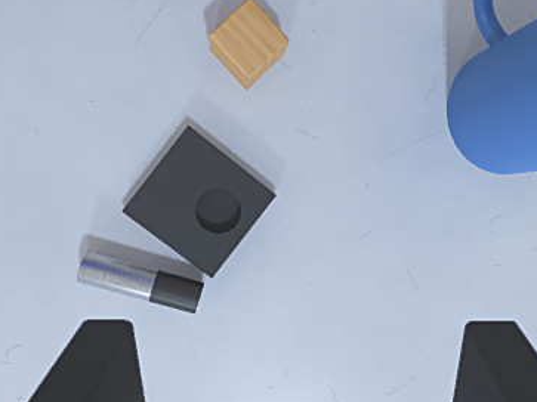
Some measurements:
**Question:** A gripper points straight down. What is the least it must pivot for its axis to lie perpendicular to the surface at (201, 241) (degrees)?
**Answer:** 0°.

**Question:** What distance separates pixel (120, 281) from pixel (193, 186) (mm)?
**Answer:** 64 mm.

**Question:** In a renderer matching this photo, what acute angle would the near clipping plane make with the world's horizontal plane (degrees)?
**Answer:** 5°.

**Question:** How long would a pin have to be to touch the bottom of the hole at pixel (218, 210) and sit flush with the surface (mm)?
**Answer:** 8 mm.

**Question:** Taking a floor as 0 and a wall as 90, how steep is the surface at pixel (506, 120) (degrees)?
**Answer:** 90°.

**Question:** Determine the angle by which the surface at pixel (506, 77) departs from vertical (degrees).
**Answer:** 0°.

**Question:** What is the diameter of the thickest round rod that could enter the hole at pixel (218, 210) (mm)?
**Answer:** 25 mm.

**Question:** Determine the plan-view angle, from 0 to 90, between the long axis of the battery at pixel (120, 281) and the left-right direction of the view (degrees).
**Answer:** 17°.

